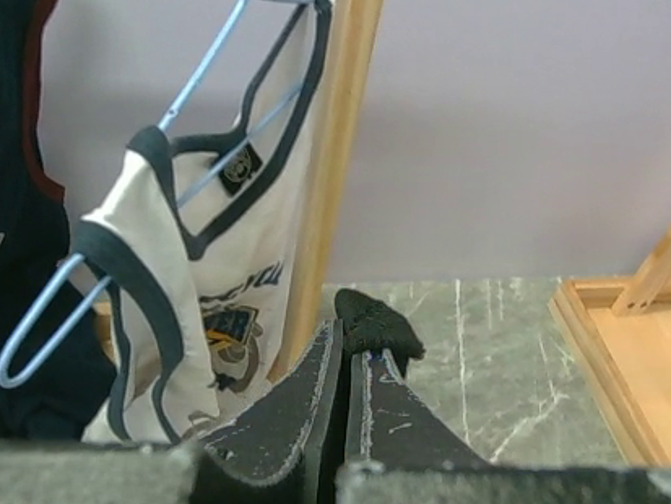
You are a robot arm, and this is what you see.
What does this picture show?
A gripper holds a piece of dark cloth over a green marbled surface, with a white sleeveless top with dark trim hanging on the left and a wooden frame on the right.

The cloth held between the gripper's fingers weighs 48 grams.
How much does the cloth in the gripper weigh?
It weighs 48 grams.

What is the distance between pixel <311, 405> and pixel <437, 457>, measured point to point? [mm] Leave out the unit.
25

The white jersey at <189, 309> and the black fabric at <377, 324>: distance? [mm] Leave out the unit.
274

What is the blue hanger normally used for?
It is normally used for hanging up clothes.

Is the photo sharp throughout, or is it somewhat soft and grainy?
Somewhat soft and grainy

